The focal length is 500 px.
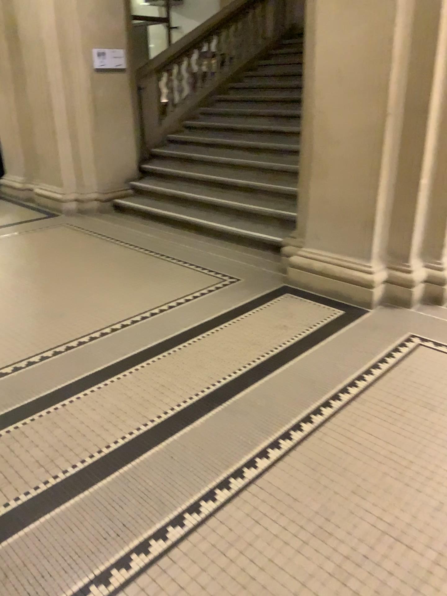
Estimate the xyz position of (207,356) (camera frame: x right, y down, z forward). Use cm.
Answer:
(-9, 37, 286)

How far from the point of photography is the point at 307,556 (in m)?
1.62

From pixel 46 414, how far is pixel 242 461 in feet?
3.21

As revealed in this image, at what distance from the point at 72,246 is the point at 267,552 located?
380 centimetres

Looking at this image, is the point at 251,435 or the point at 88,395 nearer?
the point at 251,435

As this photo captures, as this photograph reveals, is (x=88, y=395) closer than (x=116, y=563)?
No

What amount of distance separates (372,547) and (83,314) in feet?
7.79

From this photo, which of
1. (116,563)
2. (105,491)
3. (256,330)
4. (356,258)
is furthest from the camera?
(356,258)

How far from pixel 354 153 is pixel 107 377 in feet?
6.89

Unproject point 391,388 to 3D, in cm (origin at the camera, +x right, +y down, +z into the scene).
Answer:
(85, 49, 251)

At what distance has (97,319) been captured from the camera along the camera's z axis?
131 inches

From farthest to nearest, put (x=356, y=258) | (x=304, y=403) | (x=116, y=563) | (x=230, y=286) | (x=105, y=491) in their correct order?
(x=230, y=286)
(x=356, y=258)
(x=304, y=403)
(x=105, y=491)
(x=116, y=563)

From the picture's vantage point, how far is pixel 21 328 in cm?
322

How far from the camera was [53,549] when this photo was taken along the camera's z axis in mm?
1666

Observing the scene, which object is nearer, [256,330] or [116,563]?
[116,563]

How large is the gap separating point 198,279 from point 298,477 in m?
2.25

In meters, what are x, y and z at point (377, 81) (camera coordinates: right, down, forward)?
(0.95, -1.29, 3.05)

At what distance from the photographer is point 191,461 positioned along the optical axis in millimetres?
2041

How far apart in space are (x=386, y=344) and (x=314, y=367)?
53 centimetres

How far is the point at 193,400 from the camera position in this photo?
2.45 metres

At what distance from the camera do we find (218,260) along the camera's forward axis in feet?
14.5

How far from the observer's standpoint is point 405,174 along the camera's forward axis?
10.6 feet

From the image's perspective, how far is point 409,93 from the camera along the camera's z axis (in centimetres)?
306
